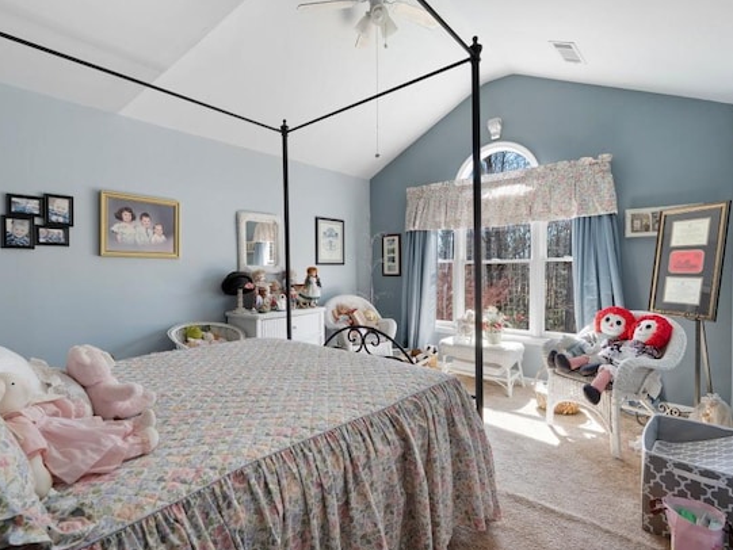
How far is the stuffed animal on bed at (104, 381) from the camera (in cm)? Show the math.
Edge pixels: (70, 349), (141, 414)
Physical span ~ 32.9 cm
Span in the image = sqrt((141 - 70)**2 + (414 - 349)**2) = 96 px
Focal length ~ 400 px
Distance = focal length * physical span / span in the image = 400 * 32.9 / 96 = 137.1 cm
